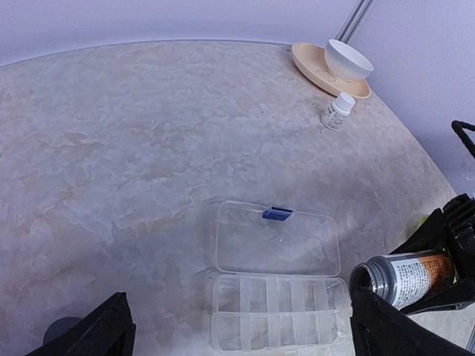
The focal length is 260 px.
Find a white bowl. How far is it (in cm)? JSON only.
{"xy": [346, 63], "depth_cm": 47.4}
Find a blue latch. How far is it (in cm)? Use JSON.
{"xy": [280, 214], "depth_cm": 26.1}
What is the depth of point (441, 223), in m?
0.193
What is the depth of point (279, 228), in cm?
26.5
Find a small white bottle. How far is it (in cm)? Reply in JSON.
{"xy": [338, 110], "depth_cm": 37.6}
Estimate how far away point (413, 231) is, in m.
0.335
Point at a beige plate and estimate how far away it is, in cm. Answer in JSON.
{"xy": [309, 58], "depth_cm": 53.7}
